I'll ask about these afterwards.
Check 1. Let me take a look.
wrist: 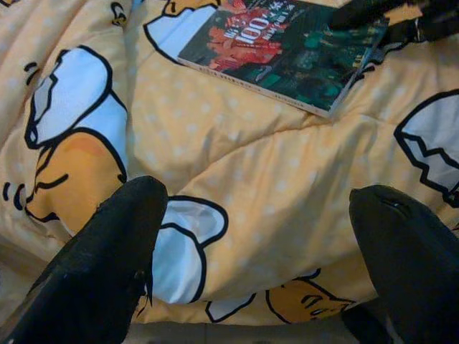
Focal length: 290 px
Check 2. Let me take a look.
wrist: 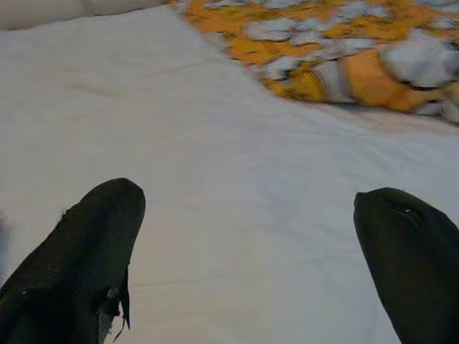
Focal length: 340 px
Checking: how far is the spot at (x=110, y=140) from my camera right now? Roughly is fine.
0.46 m
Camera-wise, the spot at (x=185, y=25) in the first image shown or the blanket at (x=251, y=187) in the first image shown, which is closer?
The blanket at (x=251, y=187) in the first image shown
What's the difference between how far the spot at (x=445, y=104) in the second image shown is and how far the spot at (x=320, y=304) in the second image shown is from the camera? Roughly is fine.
0.17 m
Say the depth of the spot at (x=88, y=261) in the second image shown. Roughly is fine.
0.06 m
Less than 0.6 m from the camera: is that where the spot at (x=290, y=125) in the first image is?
Yep
